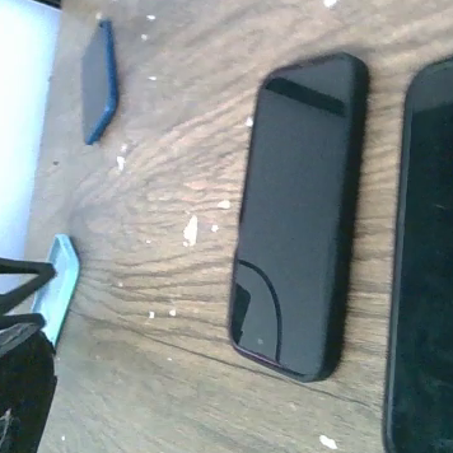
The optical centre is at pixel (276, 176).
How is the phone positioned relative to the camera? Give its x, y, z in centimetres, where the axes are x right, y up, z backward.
(1.1, -1.8, -23.5)
